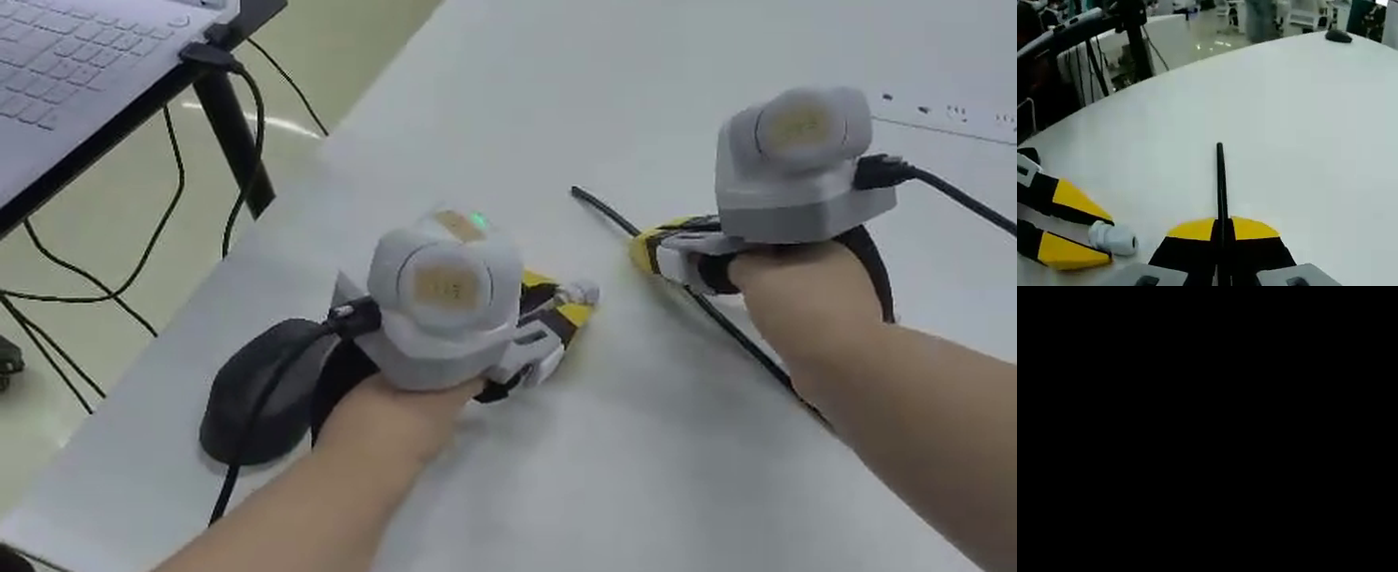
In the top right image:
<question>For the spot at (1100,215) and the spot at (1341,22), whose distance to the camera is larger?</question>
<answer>The spot at (1341,22)</answer>
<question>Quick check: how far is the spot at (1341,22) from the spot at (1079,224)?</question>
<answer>About 624.3 centimeters</answer>
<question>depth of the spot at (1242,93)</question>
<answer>About 26.0 centimeters</answer>
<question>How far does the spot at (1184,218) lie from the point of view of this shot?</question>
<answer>About 13.5 centimeters</answer>
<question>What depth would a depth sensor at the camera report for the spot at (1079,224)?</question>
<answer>About 13.2 centimeters</answer>
